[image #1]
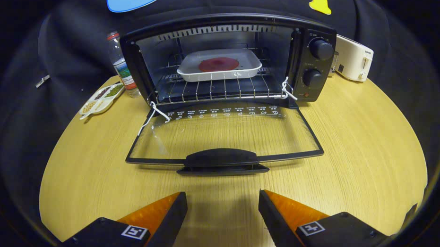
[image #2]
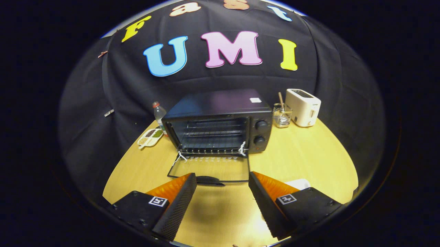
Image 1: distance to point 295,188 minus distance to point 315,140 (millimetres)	-43
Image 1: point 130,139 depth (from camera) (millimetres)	278
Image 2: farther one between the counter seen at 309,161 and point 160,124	point 160,124
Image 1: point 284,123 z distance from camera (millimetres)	259
